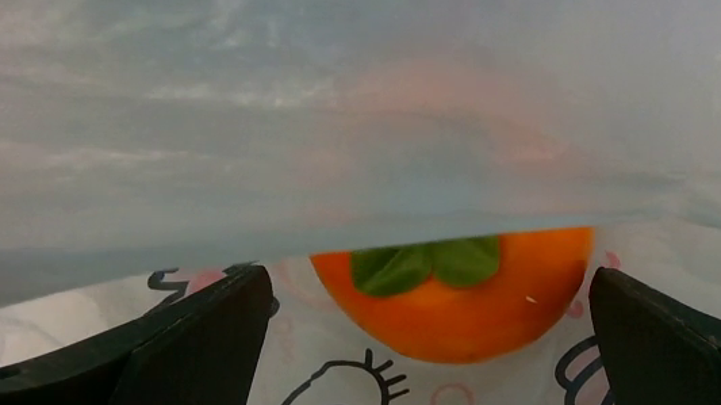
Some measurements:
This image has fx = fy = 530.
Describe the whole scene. A pale, translucent sheet covers the upper part of the view and hides part of a bright orange, persimmon-like object with green leaves. The object rests on a white surface printed with black and pink line drawings. Two dark gripper fingers reach in from the lower left and lower right.
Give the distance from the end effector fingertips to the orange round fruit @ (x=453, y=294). 0.019 metres
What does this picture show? A round orange object with green leaves on top, which looks like a persimmon, sits on a white patterned surface between two dark gripper fingers, partly hidden by a translucent sheet.
